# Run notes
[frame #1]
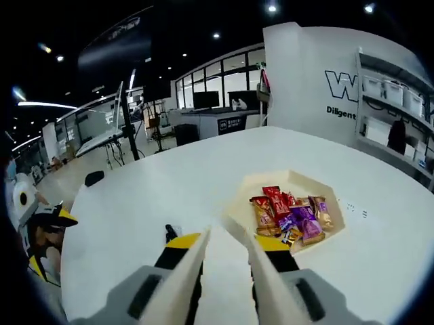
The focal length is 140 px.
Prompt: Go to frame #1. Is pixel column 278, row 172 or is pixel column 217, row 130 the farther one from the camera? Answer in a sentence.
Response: It would be pixel column 217, row 130.

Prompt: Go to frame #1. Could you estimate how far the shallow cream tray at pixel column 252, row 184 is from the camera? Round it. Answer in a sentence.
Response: I'd say 29 cm.

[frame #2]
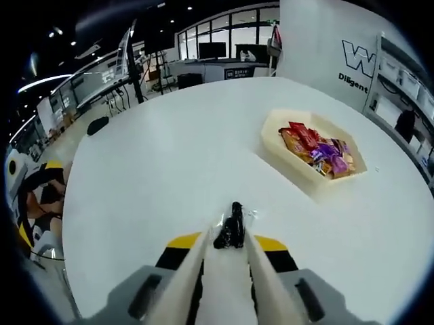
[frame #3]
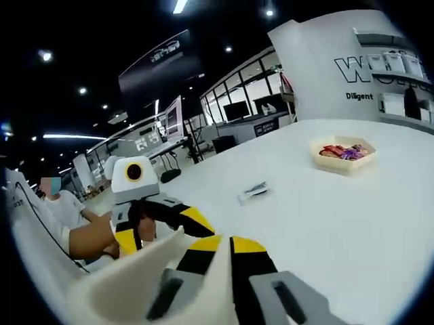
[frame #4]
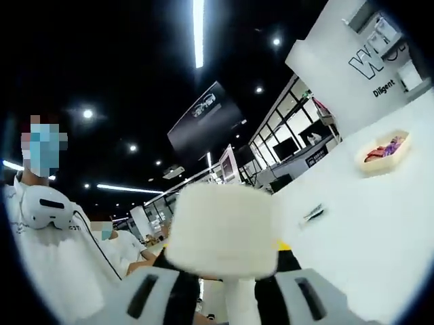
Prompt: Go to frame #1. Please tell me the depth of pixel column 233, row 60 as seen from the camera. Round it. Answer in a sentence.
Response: The depth is 316 cm.

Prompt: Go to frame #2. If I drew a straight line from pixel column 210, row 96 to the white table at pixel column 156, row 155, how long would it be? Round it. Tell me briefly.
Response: About 29 cm apart.

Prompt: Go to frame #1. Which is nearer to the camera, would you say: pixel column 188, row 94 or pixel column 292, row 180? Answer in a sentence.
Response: Pixel column 292, row 180 is the nearer one.

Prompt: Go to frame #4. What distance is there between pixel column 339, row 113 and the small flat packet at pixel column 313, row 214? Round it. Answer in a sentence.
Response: That's roughly 262 cm.

